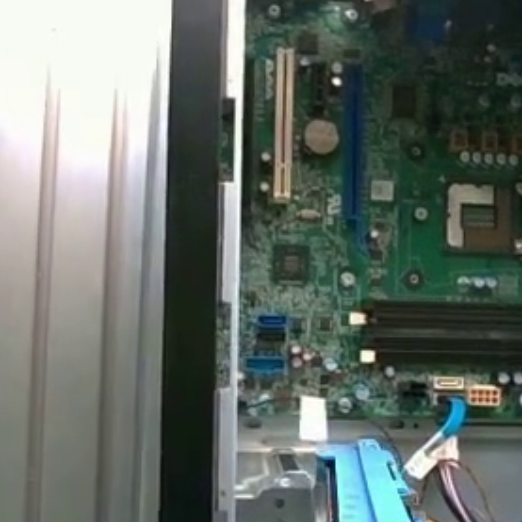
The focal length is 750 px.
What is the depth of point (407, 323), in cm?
42.6
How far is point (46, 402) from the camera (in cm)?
42.8
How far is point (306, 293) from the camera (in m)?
0.425
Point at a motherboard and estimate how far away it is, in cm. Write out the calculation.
Position in the image: (445, 221)
Endpoints: (440, 413), (451, 45)
Span in the image = sqrt((451 - 440)^2 + (413 - 45)^2) = 368 px
Actual span: about 21.5 cm
Distance = focal length * actual span / span in the image = 750 * 21.5 / 368 = 43.8 cm
